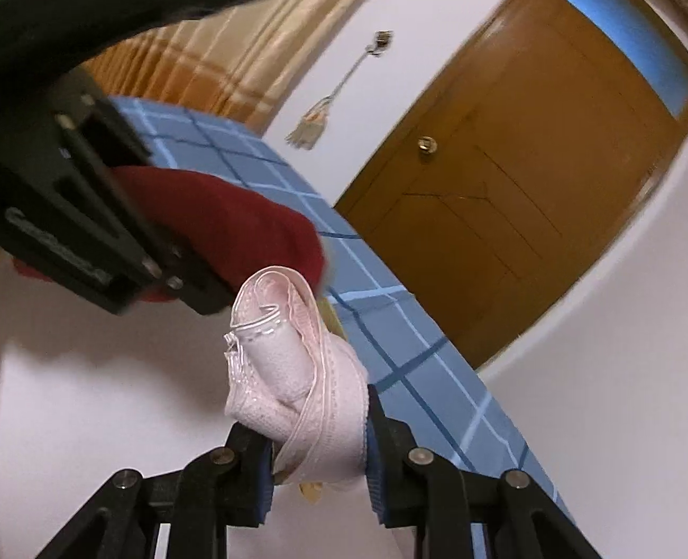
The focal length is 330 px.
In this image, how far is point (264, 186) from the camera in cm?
44.6

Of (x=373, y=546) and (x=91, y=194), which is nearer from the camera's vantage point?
(x=91, y=194)

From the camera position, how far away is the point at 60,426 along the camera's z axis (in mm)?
97

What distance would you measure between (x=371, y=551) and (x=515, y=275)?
1.20 metres

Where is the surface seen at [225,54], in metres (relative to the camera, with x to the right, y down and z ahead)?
(-0.469, -0.969, 1.060)

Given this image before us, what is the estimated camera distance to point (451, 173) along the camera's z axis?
1.11 m

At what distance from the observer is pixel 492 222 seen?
1112mm

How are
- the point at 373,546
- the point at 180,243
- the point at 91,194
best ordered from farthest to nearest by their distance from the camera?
the point at 373,546, the point at 180,243, the point at 91,194

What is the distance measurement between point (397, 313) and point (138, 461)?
340 mm

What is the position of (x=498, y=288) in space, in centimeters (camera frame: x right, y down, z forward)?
(61.0, 2.4, 117.5)

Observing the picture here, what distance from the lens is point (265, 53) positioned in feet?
3.23

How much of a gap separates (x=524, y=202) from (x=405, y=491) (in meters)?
1.23

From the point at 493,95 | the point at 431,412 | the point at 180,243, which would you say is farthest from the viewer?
the point at 493,95

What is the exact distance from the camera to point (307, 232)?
5.76 inches

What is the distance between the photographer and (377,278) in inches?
17.72

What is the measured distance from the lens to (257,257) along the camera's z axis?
0.424 ft

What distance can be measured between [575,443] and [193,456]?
0.94 m

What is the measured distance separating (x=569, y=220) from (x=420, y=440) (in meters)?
1.15

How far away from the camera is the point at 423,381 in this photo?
32.9 centimetres

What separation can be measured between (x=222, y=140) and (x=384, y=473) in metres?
0.55

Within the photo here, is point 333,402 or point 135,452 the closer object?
point 333,402

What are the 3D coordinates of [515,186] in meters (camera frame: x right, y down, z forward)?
(0.631, -0.351, 1.041)

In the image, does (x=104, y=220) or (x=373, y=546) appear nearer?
(x=104, y=220)
